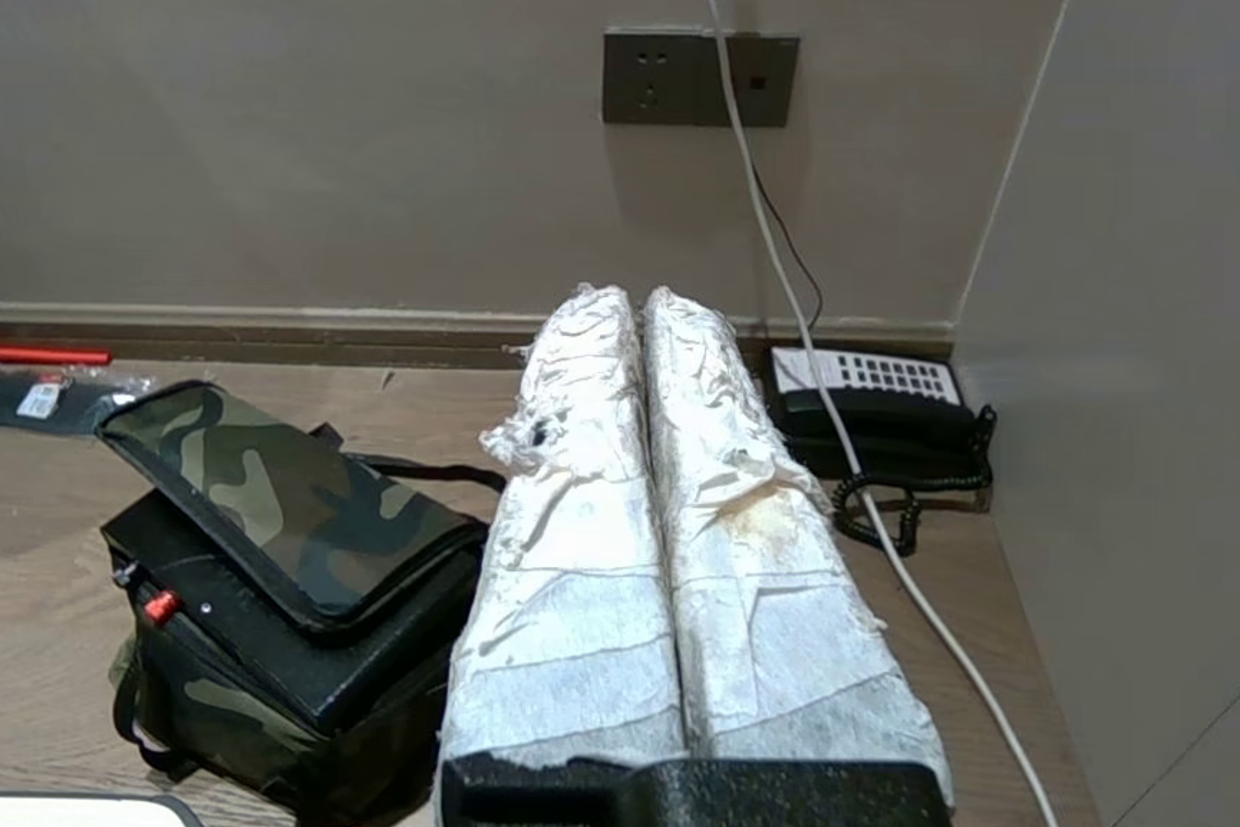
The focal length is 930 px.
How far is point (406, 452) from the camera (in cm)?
101.2
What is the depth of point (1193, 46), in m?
0.623
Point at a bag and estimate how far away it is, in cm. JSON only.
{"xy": [296, 567], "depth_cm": 68.5}
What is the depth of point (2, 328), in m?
1.108
